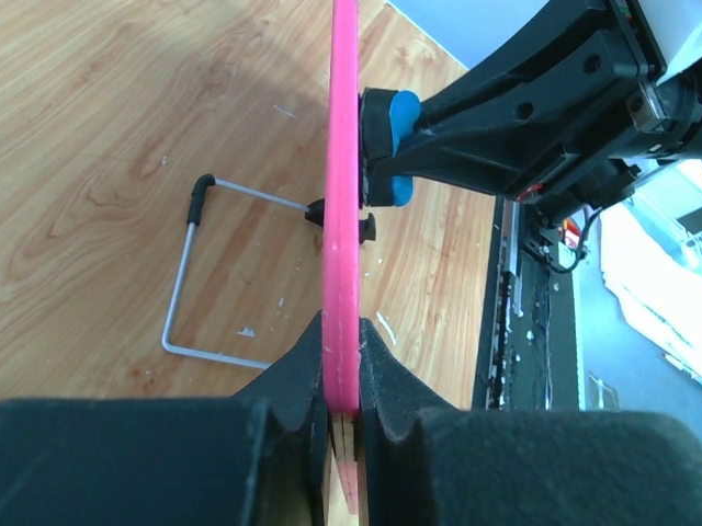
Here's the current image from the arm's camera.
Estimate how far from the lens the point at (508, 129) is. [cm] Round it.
about 23cm
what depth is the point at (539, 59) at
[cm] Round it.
about 22cm
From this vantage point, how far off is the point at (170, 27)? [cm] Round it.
about 46cm
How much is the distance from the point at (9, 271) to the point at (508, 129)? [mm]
about 302mm
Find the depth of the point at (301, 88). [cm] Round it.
about 53cm
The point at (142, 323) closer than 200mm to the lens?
nope
